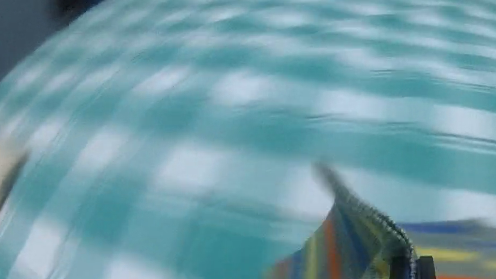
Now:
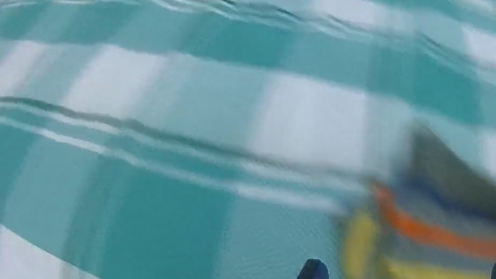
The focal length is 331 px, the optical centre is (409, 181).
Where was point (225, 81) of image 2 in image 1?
[271, 169]
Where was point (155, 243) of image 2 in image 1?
[234, 266]
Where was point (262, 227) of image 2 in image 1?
[298, 257]
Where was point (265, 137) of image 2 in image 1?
[299, 205]
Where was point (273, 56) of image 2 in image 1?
[301, 149]
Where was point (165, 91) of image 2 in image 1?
[231, 175]
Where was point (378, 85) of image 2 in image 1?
[372, 165]
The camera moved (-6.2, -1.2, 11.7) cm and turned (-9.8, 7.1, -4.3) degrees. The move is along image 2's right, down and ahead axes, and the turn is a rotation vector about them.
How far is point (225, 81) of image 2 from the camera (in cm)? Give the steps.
In image 1: (271, 169)
Lens distortion: too large to triangulate
Estimated depth ≈ 20.3 cm
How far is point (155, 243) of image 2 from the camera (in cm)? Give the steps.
In image 1: (234, 266)
Lens distortion: too large to triangulate
Estimated depth ≈ 13.4 cm
